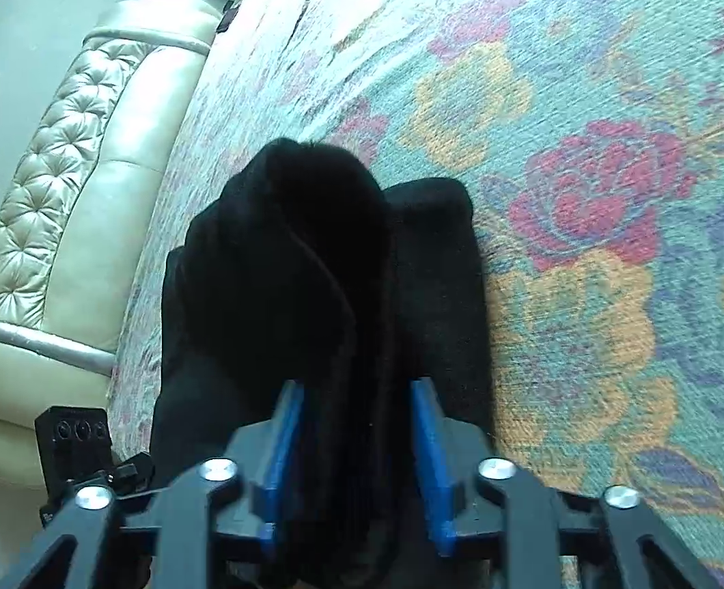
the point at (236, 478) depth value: 7.5 cm
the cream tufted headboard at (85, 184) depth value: 106.4 cm
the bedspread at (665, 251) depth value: 9.4 cm
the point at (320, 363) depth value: 12.5 cm
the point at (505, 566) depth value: 5.3 cm
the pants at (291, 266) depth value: 11.7 cm
